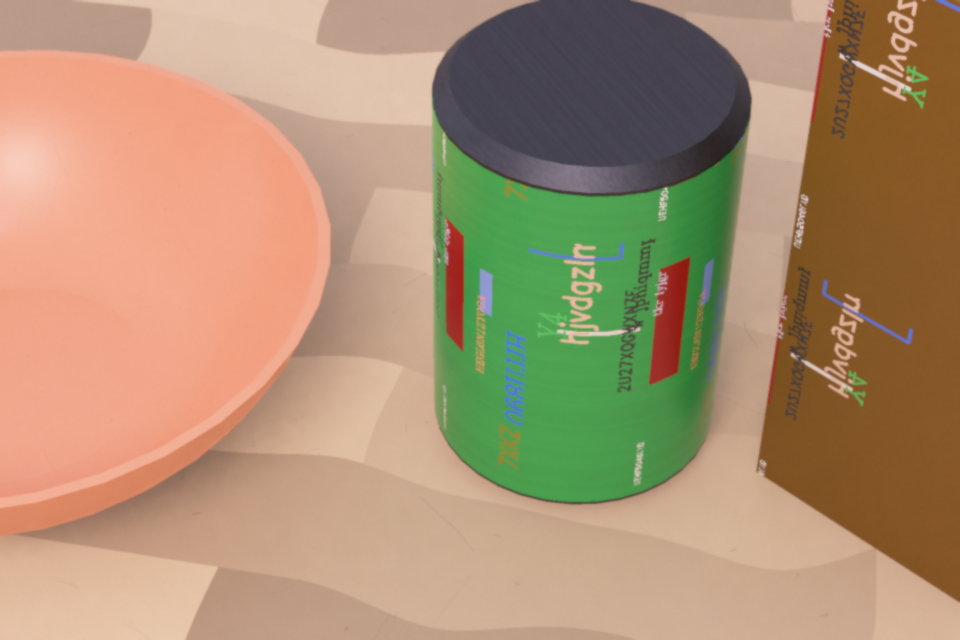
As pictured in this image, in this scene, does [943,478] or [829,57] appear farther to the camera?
[943,478]

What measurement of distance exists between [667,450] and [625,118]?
0.096 meters

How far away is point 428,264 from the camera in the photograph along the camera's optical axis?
578 millimetres

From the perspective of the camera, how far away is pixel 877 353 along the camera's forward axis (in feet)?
1.522

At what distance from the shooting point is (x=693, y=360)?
0.487 meters

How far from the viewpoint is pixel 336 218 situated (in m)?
0.593

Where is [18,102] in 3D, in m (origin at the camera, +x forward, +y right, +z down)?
(0.571, -0.132, -0.062)

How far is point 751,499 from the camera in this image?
1.685 ft

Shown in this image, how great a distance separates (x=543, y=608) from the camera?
0.487 meters

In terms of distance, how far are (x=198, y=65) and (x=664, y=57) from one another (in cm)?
22.6

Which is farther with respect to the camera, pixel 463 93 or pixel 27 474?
pixel 27 474

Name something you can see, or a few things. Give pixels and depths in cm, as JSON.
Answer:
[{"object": "can", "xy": [583, 244], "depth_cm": 44.7}]

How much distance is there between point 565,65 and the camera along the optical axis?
0.464m

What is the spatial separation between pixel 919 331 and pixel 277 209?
18.0cm

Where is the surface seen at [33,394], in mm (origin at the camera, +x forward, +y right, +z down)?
(533, -119, 20)

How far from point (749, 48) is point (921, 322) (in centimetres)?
22.8

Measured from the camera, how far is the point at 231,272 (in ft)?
1.796
